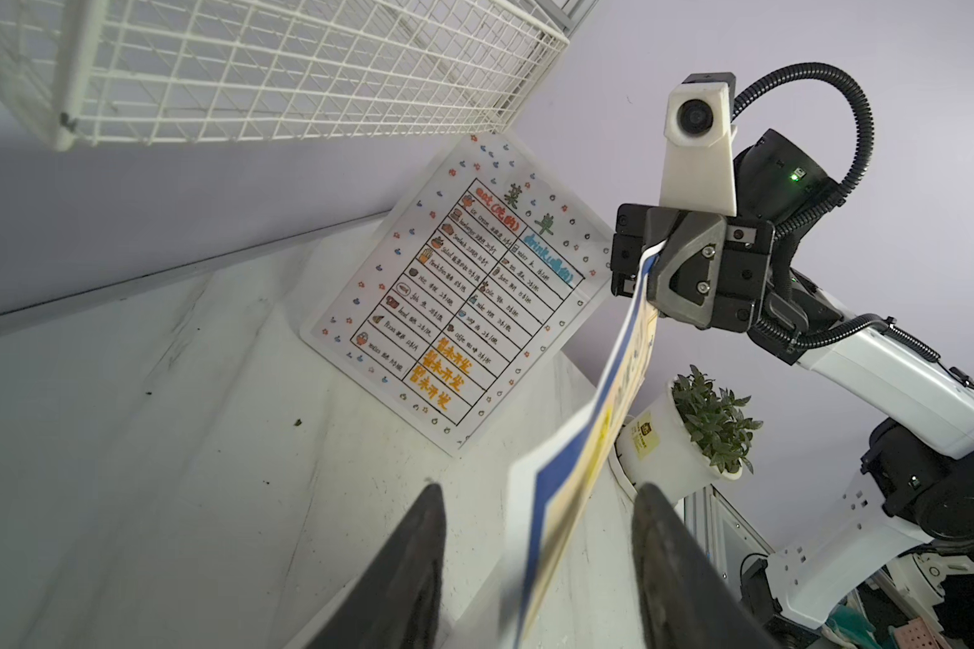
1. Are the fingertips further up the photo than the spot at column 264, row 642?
Yes.
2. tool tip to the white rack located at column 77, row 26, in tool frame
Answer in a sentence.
Reaching the white rack located at column 77, row 26 means the fingers travel 9.7 cm to the left, 9.1 cm up and 3.6 cm forward.
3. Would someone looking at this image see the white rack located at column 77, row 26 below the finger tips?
No.
